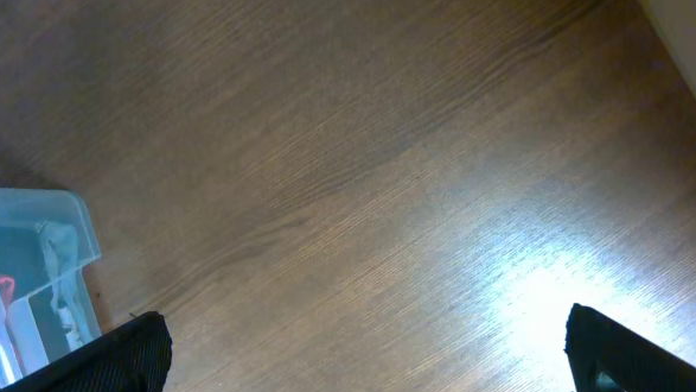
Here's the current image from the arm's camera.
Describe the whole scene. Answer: A mostly empty, dark brown wood-grain surface fills the view, with a bright glare of light at the lower right. A pale blue translucent bin with a few items in it is partly visible at the left edge, and a light-coloured object cuts across the top right corner. Two black gripper fingers reach in from the bottom corners.
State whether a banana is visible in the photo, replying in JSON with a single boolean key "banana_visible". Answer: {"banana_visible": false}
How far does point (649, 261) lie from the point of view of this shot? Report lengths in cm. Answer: 37.6 cm.
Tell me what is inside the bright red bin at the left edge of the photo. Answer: The bin is pale blue, not red; it holds a whitish item and something pink.
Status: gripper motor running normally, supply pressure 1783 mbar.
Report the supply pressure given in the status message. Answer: The supply pressure is 1783 mbar.
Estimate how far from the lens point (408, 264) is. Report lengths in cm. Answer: 37.3 cm.
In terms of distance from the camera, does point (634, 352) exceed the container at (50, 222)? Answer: No.
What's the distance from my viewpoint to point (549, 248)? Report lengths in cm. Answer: 37.4 cm.
